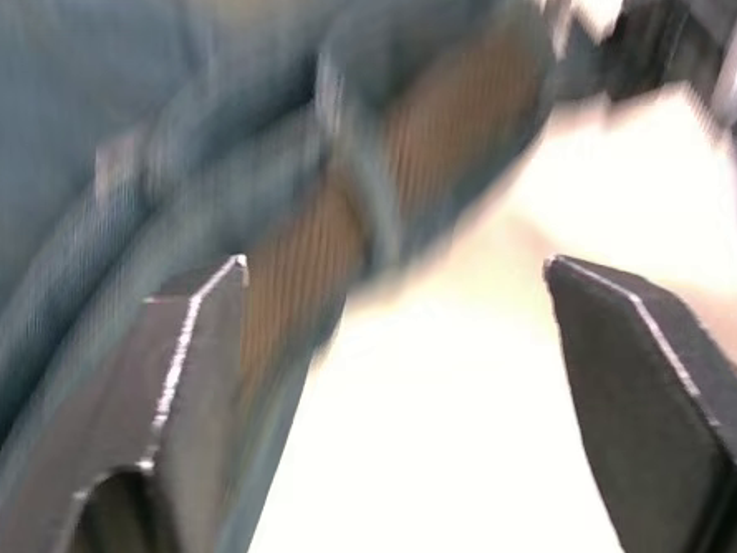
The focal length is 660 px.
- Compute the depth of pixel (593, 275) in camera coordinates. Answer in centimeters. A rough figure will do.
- Approx. 9 centimeters.
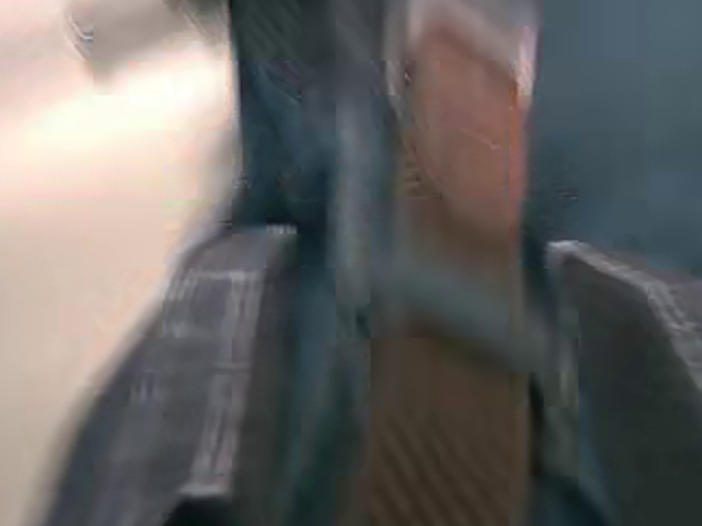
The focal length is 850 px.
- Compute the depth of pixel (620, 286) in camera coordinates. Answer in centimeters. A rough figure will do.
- Approx. 8 centimeters.
